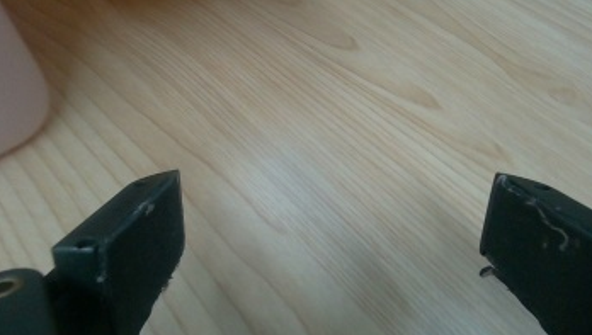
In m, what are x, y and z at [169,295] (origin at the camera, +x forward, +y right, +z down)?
(0.115, -0.040, 0.040)

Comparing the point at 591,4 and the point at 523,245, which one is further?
the point at 591,4

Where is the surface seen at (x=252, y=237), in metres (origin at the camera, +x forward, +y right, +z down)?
(0.128, -0.015, 0.024)

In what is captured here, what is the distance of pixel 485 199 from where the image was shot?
0.147 meters

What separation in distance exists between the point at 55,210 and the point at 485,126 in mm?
176

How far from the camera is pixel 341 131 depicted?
15.7 centimetres

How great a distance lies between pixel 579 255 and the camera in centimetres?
6.6

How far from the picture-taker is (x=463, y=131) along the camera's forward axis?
0.164 metres

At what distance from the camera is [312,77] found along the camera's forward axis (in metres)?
0.172

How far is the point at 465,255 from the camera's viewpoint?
133mm

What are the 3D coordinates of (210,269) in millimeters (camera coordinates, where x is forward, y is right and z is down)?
(120, -28, 33)

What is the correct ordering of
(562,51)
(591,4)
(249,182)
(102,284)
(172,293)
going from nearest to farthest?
(102,284)
(172,293)
(249,182)
(562,51)
(591,4)

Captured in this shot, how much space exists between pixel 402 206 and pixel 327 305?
0.048 metres

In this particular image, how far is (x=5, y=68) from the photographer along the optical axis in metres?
0.114

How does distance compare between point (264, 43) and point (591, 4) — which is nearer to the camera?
point (264, 43)

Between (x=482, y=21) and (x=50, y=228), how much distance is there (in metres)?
0.232

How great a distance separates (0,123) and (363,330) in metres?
0.136

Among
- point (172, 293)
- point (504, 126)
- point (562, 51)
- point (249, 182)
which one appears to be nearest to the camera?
point (172, 293)

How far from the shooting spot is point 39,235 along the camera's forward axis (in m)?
0.120

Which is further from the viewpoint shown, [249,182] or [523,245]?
[249,182]

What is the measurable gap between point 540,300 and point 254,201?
0.296 feet

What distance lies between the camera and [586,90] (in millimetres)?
188

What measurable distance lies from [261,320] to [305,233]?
3.3 cm
